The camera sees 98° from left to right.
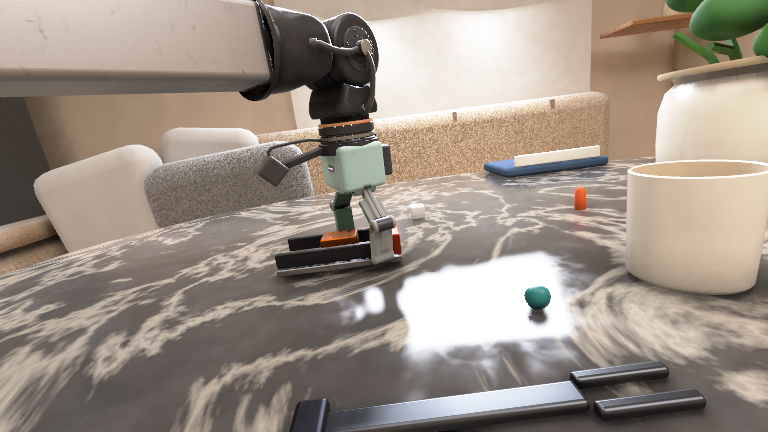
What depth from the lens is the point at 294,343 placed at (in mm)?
273

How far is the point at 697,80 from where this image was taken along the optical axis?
0.651 meters

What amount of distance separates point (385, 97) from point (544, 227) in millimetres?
1966

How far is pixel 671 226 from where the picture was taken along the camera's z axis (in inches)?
10.42

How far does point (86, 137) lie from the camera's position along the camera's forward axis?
7.735 feet

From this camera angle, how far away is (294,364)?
24.7 centimetres

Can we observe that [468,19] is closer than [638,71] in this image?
Yes

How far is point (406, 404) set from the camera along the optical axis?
18.8cm

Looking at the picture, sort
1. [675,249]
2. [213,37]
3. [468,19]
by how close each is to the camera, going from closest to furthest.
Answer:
1. [213,37]
2. [675,249]
3. [468,19]

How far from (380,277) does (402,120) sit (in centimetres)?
188.8

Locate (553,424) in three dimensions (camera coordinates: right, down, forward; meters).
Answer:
(0.088, 0.108, 0.174)

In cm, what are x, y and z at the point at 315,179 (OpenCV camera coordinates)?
(-44.3, -23.6, 217.7)

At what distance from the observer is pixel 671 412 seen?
0.170 meters

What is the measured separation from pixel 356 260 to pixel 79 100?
2918mm

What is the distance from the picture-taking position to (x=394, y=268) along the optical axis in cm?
39.6

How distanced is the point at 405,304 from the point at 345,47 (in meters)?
0.252

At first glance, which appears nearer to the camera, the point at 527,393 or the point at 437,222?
the point at 527,393

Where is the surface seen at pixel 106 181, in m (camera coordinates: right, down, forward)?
(-1.279, -0.159, 1.552)

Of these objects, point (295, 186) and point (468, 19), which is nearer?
point (295, 186)

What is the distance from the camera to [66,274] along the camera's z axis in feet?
1.763

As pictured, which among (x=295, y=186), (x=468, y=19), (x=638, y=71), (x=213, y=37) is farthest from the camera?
(x=638, y=71)

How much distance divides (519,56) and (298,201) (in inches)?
78.02

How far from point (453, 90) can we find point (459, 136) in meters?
0.353
